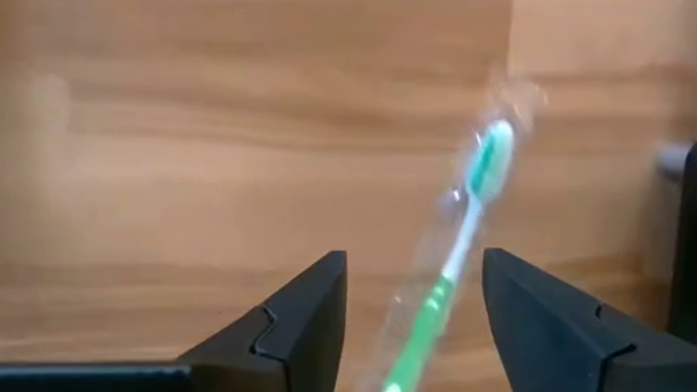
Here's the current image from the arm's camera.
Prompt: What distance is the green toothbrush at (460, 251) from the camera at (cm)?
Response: 17.8

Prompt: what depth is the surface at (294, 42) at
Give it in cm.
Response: 16.7

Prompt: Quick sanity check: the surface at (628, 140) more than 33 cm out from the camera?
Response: No

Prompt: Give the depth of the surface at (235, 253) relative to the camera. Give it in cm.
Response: 17.9

